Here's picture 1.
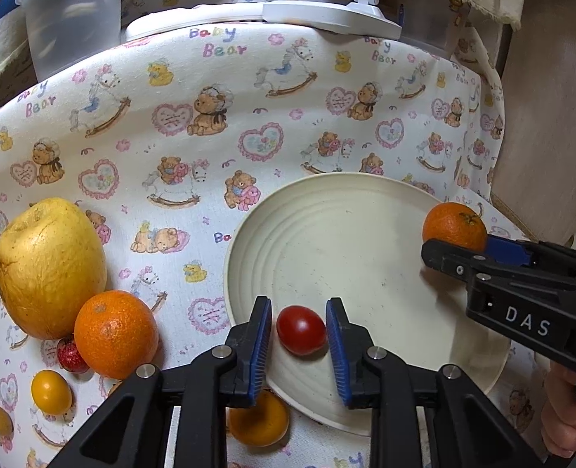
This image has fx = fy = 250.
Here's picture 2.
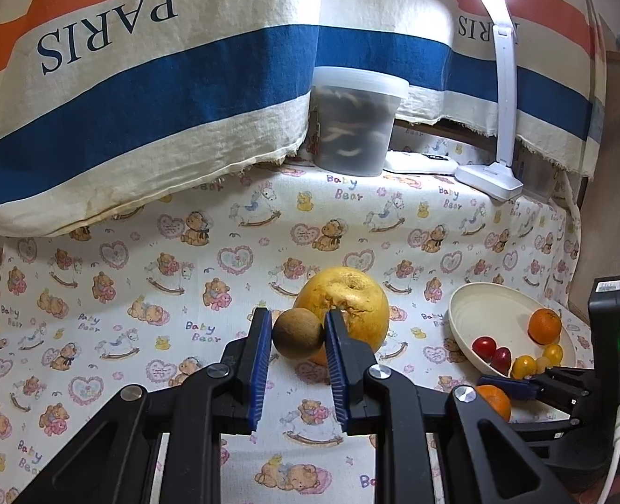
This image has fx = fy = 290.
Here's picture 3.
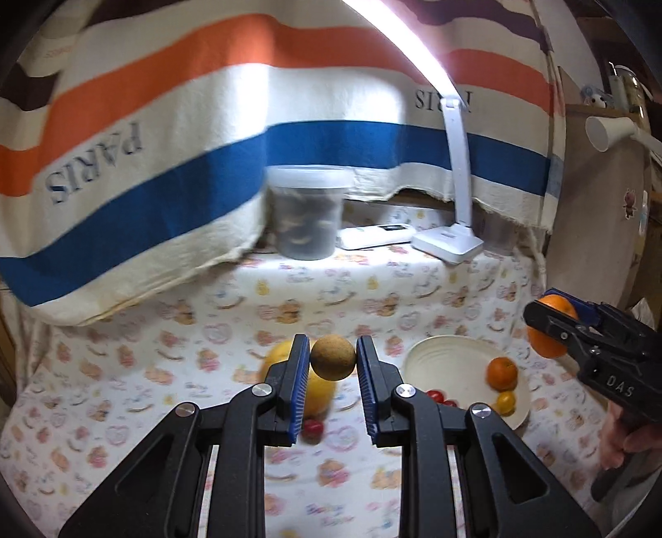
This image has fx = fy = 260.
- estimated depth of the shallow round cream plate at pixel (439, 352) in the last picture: 351 mm
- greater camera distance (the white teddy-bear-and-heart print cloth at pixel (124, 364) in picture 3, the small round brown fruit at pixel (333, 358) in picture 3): the white teddy-bear-and-heart print cloth
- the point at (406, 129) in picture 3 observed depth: 321 mm
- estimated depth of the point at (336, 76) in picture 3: 251 mm
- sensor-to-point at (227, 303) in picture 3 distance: 279 mm
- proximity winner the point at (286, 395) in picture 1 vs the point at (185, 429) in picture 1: the point at (185, 429) in picture 1
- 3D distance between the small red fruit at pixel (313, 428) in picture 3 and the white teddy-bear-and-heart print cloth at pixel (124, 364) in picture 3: 279 mm
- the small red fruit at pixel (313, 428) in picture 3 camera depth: 223 mm
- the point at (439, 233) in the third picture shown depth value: 369 mm
